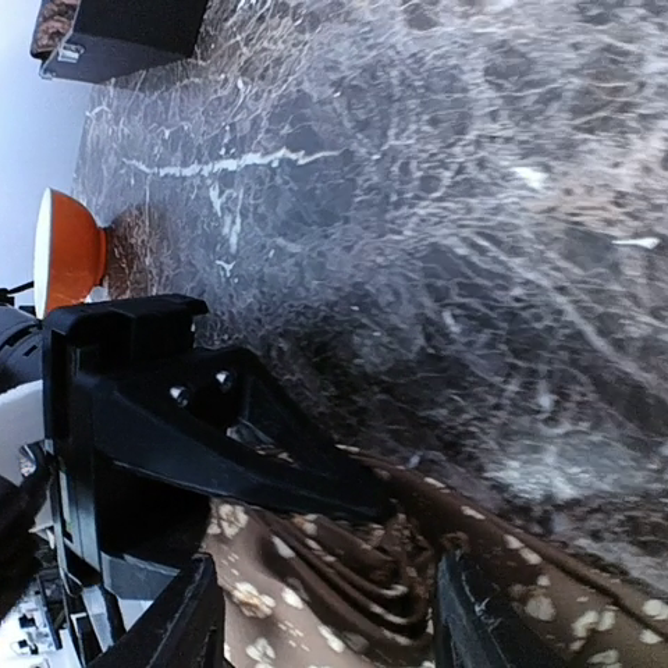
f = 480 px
What vertical offset, in the gripper frame, lies between the brown floral cloth at (322, 592) and the gripper's approach axis? Down: 1.0 centimeters
